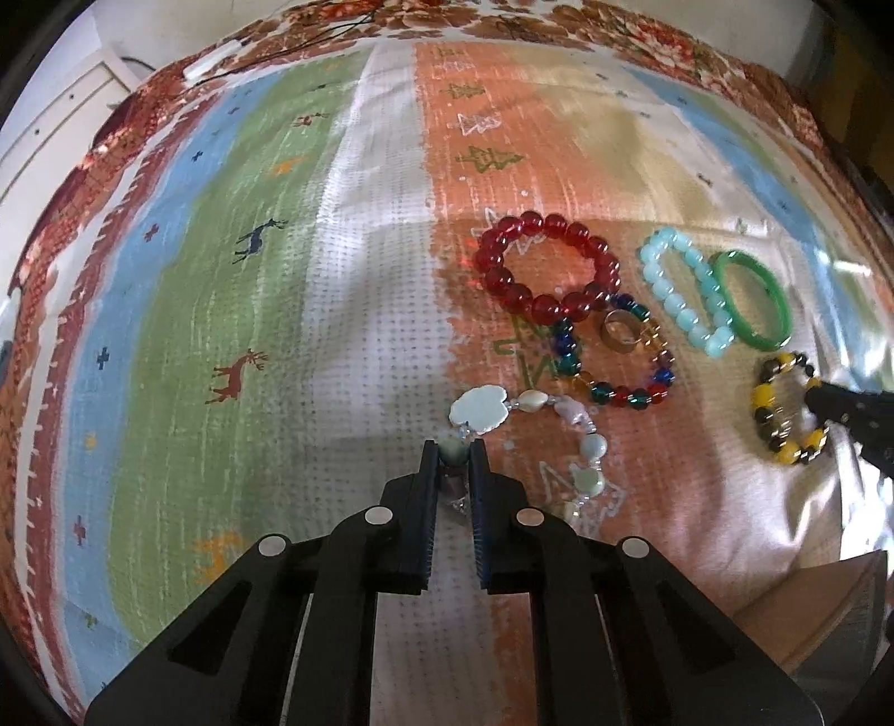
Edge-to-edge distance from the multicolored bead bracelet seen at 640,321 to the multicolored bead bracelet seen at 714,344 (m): 0.015
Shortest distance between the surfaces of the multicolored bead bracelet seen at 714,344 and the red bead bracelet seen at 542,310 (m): 0.020
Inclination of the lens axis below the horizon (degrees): 66
